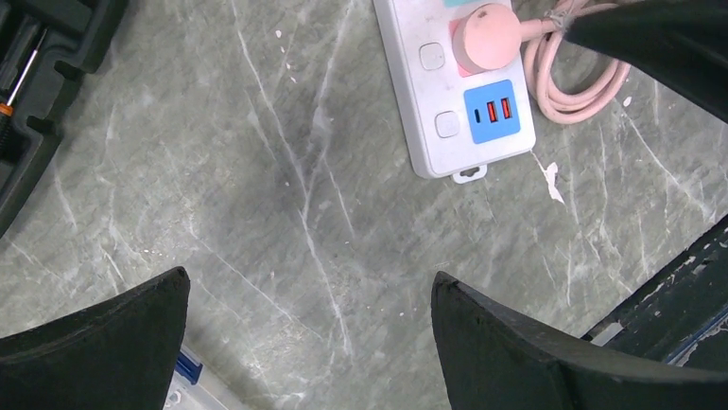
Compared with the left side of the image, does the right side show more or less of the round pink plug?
More.
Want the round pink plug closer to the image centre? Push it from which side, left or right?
Right.
